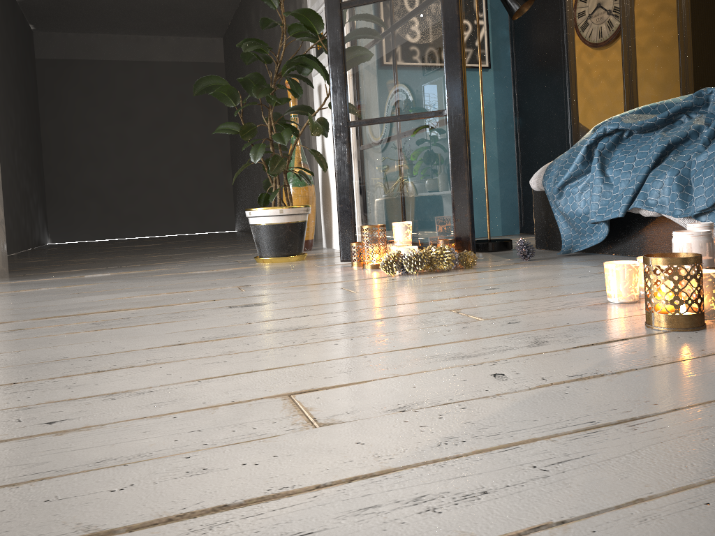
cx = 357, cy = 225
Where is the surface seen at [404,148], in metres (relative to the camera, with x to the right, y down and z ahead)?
(0.21, -0.35, 2.80)

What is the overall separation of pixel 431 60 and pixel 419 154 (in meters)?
0.42

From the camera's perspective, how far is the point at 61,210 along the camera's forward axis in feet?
29.0

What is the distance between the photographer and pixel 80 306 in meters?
2.02

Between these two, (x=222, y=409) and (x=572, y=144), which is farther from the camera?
(x=572, y=144)

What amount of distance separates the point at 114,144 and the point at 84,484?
916 cm

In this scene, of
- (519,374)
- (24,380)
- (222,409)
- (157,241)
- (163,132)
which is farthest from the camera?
(163,132)

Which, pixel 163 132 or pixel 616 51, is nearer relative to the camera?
pixel 616 51

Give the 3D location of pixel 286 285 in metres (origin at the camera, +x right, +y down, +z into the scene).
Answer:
(-0.26, 0.22, 2.24)

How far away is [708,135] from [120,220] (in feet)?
27.7

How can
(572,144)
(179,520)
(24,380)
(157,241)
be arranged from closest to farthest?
(179,520), (24,380), (572,144), (157,241)

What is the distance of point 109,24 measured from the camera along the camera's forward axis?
28.2 ft

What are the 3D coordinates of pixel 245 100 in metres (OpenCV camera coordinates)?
(-0.62, -0.69, 3.43)

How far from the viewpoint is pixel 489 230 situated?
3.22 metres

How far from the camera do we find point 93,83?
8966 millimetres

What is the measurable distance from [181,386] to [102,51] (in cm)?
915

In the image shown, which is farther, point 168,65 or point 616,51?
point 168,65

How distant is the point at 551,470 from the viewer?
612 mm

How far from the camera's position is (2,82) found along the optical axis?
6251 millimetres

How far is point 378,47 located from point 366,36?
0.28ft

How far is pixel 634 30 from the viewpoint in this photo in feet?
13.0

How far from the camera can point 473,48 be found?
424 cm

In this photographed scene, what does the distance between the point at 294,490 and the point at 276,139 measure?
2626 mm
